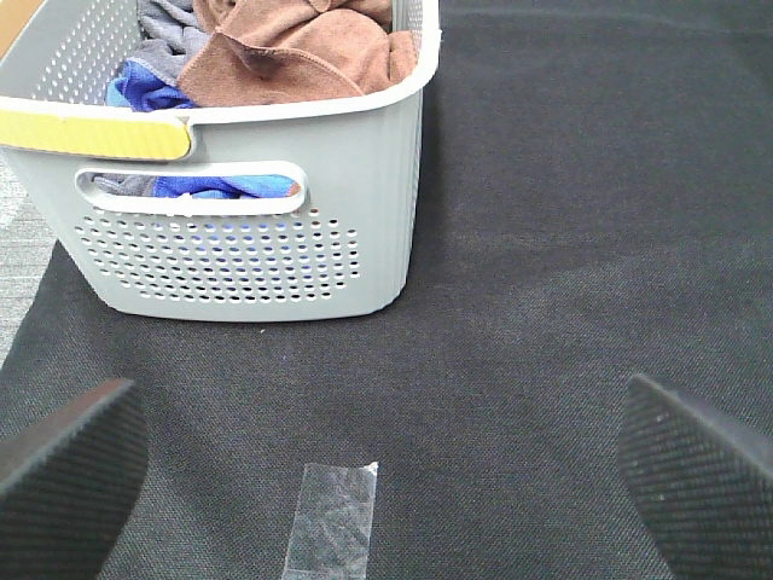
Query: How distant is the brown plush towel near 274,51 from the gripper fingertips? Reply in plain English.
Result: Straight-line range from the fingertips to the brown plush towel near 274,51: 39.0 cm.
